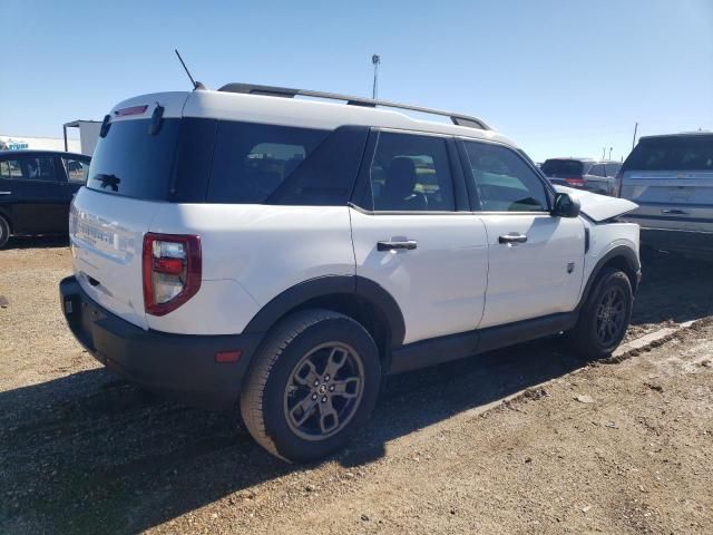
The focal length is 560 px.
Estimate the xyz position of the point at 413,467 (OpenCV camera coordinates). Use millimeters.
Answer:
(320, 1115, 3100)

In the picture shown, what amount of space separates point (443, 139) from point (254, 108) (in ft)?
4.46

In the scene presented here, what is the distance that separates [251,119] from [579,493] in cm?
257

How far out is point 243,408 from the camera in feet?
9.43

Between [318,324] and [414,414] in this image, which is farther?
[414,414]

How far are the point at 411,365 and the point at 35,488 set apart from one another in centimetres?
211

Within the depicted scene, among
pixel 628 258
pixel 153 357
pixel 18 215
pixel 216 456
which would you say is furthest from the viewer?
pixel 18 215

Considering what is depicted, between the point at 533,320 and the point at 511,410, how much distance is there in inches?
28.7

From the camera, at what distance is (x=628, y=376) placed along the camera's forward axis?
14.9 ft

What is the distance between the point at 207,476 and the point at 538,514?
169cm

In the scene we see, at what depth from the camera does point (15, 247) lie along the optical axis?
942cm

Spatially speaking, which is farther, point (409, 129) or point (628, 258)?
point (628, 258)

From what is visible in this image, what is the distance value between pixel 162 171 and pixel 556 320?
3126 mm

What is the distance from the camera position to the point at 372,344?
10.4 ft

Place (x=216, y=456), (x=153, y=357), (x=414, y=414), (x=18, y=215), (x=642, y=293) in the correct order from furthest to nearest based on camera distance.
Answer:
(x=18, y=215), (x=642, y=293), (x=414, y=414), (x=216, y=456), (x=153, y=357)

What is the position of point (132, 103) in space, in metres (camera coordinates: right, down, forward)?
(-1.27, -0.93, 3.16)

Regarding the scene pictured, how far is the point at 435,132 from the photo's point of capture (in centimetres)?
360

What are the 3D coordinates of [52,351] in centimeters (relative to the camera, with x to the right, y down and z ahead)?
(-251, 69, 459)

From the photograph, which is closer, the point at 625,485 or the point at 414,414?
the point at 625,485

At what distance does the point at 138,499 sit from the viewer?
106 inches

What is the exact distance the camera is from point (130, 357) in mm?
2662

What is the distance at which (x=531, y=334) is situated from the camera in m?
4.19

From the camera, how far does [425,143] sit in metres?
3.54
